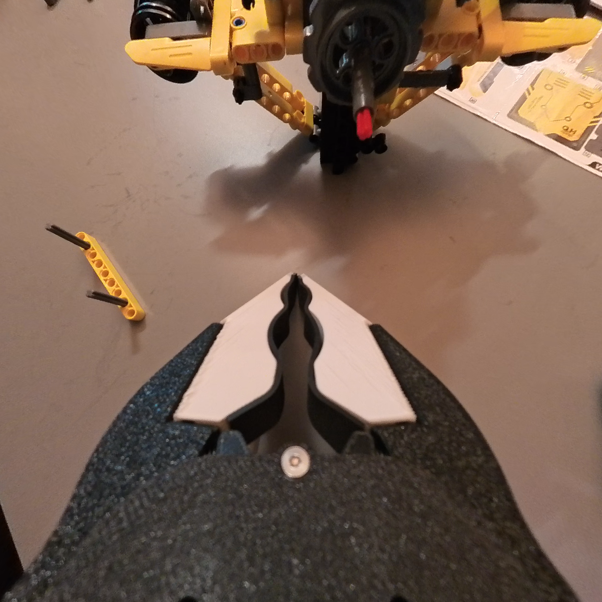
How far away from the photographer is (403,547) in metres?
0.04

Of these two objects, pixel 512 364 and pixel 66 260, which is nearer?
pixel 512 364

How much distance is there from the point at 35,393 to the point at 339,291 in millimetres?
188

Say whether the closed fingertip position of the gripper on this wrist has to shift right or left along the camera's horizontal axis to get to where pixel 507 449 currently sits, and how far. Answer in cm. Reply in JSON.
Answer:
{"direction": "right", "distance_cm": 10.5}

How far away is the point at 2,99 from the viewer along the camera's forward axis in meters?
0.20

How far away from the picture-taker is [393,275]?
0.15 m

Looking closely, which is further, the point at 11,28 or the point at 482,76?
the point at 11,28

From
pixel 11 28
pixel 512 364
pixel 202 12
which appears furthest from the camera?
pixel 11 28

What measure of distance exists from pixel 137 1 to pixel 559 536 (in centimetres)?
31.7

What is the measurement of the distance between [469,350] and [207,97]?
0.830 ft

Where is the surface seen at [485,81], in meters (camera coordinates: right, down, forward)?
(0.135, -0.160, 0.184)

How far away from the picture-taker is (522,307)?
14.5 centimetres

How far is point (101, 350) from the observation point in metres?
0.15

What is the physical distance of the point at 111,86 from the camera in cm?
20.1

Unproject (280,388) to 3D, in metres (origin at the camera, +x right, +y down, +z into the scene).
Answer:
(-0.006, 0.025, 0.073)

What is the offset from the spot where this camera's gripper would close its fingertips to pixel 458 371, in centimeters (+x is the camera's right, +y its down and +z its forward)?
(8.7, 5.3, -1.4)

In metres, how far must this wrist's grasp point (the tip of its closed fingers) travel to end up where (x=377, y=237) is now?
0.06

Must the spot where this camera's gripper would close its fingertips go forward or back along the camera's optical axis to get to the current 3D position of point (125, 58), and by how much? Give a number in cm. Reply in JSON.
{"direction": "forward", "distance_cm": 5.5}

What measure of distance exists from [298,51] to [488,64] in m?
0.17

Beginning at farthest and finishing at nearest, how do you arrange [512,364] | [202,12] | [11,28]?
[11,28]
[512,364]
[202,12]

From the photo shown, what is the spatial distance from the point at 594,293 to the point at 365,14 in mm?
183

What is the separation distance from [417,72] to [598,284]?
0.15m

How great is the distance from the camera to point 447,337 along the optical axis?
14.4cm

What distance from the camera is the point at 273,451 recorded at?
13.4 centimetres

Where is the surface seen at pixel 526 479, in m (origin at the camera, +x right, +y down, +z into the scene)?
(0.112, 0.088, 0.125)

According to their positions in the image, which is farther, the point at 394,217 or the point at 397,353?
the point at 394,217

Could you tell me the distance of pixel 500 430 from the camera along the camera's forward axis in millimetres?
131
